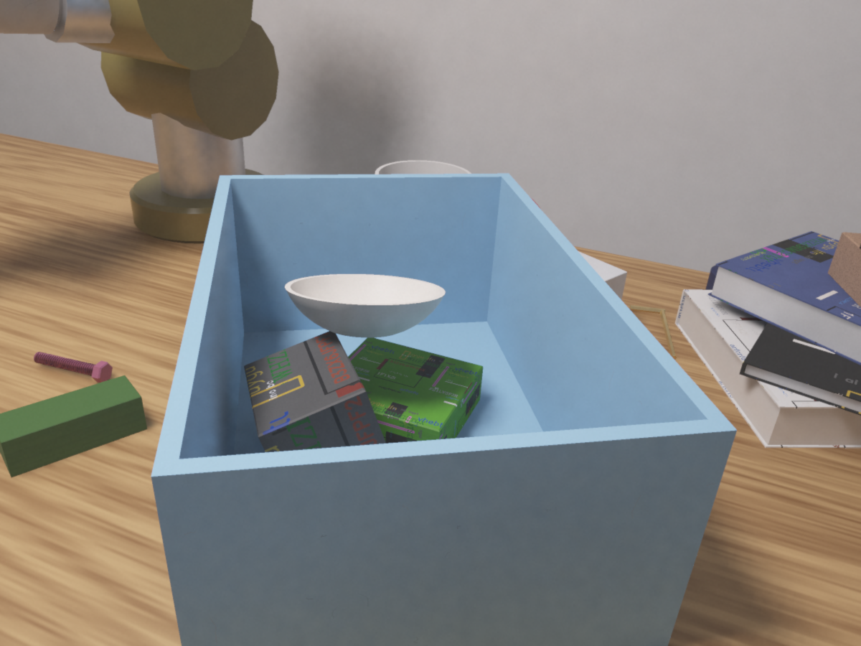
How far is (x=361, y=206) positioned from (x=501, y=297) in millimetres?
120

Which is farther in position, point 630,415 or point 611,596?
point 630,415

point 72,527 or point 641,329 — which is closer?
point 641,329

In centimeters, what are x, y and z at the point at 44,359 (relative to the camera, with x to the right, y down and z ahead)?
(-25.7, 2.4, 47.7)

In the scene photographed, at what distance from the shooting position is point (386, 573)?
0.261m

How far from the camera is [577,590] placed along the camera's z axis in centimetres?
28.6

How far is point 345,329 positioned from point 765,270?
0.321 meters

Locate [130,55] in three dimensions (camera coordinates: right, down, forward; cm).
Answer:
(-22.5, -20.1, 54.0)

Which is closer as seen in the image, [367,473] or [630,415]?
[367,473]

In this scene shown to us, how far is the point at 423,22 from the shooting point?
932mm

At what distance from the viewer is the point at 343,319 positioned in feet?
1.221

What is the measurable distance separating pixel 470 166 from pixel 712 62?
1.078ft

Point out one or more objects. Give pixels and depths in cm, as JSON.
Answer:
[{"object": "bolt", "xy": [76, 366], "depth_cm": 47.1}, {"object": "block", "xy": [69, 424], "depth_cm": 39.7}]

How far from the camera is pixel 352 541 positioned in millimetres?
251

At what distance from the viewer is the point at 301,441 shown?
0.339m

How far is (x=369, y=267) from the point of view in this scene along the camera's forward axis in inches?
20.58

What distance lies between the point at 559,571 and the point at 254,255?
1.042 feet

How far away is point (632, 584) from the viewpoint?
290 millimetres
